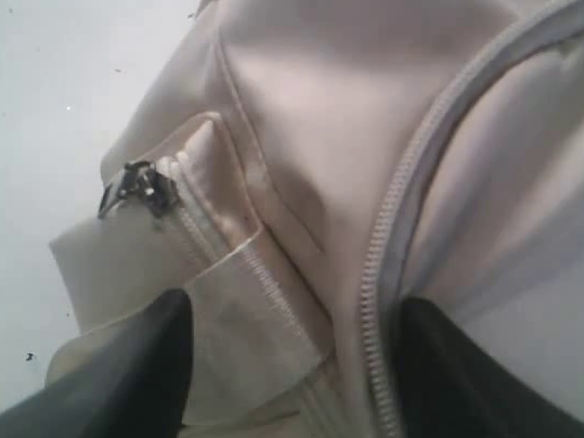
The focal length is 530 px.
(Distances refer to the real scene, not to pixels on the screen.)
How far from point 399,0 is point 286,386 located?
0.095m

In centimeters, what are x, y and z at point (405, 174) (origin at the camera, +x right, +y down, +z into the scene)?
(2.5, -1.0, 11.5)

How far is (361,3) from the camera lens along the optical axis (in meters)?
0.128

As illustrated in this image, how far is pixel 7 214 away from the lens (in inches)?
10.60

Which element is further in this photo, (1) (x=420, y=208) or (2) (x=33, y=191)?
(2) (x=33, y=191)

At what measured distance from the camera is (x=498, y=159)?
12.0cm

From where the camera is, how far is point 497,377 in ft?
0.284

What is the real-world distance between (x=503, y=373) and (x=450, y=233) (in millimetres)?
39

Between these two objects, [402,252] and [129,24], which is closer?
[402,252]

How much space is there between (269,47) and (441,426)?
91 mm

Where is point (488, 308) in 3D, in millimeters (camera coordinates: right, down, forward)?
(47, 21, 129)

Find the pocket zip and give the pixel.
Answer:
[225, 250]

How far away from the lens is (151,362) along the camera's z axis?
0.089m

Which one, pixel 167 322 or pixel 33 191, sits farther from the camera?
pixel 33 191

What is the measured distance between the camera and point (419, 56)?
12.6 centimetres

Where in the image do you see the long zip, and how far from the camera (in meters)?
[387, 229], 0.113 meters

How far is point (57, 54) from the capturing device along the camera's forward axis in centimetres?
30.0

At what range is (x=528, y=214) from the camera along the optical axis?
0.403 ft

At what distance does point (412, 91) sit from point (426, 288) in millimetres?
46
